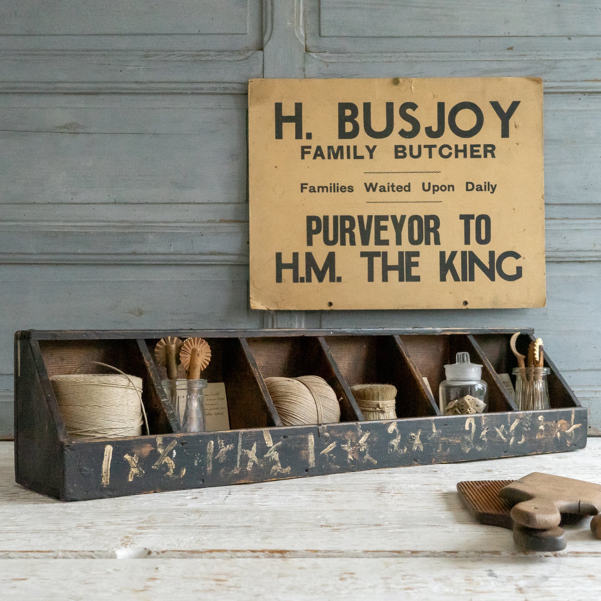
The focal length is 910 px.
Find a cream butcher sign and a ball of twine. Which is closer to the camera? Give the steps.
Cream butcher sign: pixel (397, 193), depth ~ 156.9 cm
Ball of twine: pixel (100, 404), depth ~ 111.9 cm
Comparison: 111.9 < 156.9
Closer to the camera: ball of twine
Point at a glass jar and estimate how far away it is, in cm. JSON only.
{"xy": [462, 387], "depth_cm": 136.8}
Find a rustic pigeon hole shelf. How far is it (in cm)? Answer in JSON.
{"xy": [263, 421], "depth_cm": 121.7}
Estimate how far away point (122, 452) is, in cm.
108.0
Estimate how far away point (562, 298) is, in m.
1.597
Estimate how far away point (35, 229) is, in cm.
155.4
